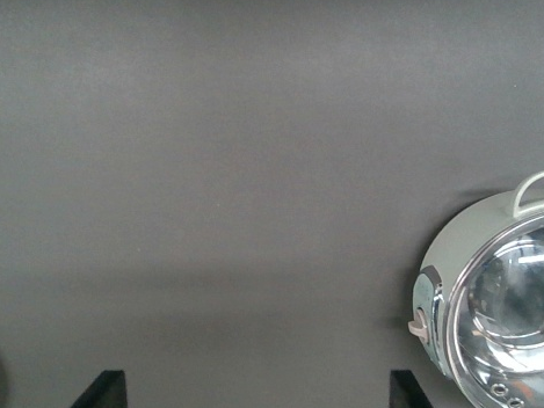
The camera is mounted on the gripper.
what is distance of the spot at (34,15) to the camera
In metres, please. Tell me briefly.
The camera sees the spot at (34,15) at a depth of 0.564 m.

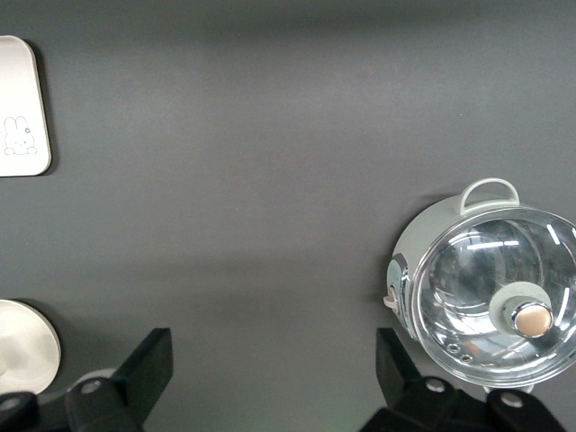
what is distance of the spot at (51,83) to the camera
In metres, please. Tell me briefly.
The camera sees the spot at (51,83) at a depth of 0.570 m.

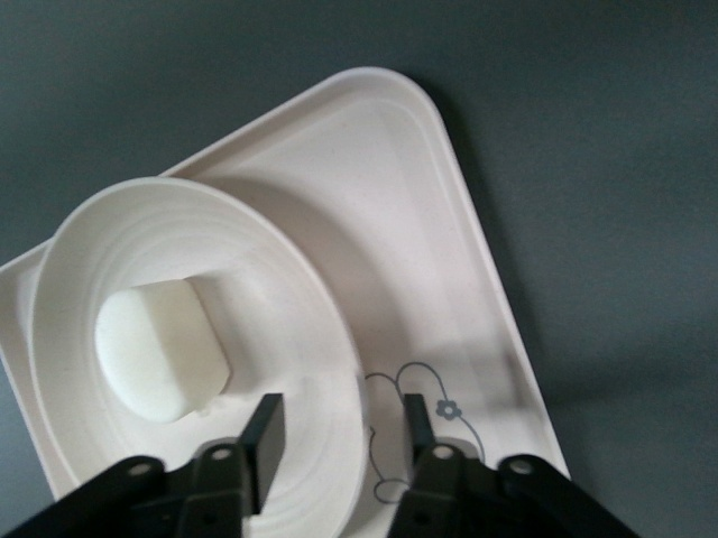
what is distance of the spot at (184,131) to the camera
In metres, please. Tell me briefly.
The camera sees the spot at (184,131) at a depth of 0.216 m.

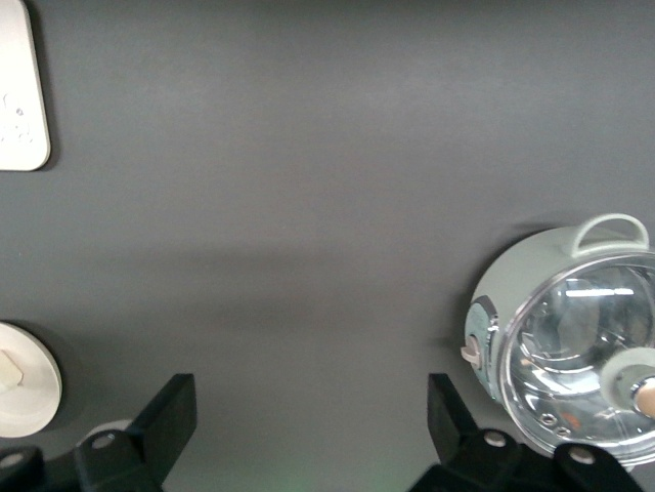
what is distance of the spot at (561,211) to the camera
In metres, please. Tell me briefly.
The camera sees the spot at (561,211) at a depth of 0.501 m.

